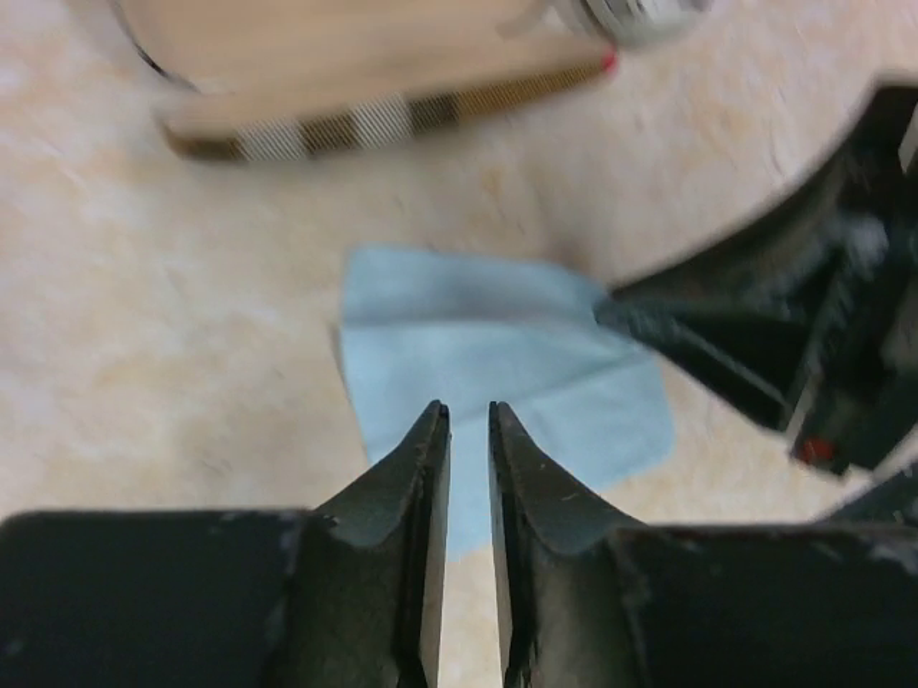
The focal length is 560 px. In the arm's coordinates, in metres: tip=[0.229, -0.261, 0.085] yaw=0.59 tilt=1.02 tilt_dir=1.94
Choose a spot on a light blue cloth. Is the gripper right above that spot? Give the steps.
Light blue cloth: at (461, 330)
Spot straight below the gripper: (411, 413)
Gap right in the picture ≈ 0.019 m
Gap up in the picture ≈ 0.033 m
Picture right, in the arm's axes = (cos(yaw), sin(yaw)) = (cos(0.59), sin(0.59)) = (0.831, 0.556)
Picture up, in the arm's axes = (-sin(yaw), cos(yaw)) = (-0.556, 0.831)
Move = gap right · picture right + gap up · picture up = 0.019 · (0.831, 0.556) + 0.033 · (-0.556, 0.831) = (-0.003, 0.038) m
Goal = tip + move = (0.229, -0.261) + (-0.003, 0.038) = (0.226, -0.223) m
Length of the move = √((-0.003)² + 0.038²) = 0.038 m
Lined up (within 0.02 m)? 0.038 ≥ 0.02, so no
